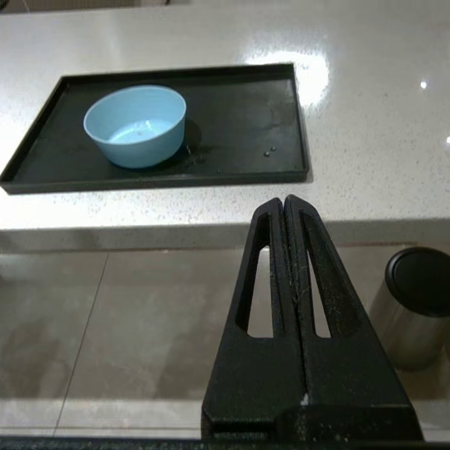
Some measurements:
- the pale blue bowl depth from viewpoint: 53.2 cm
- estimated width of the pale blue bowl: 12.2 cm
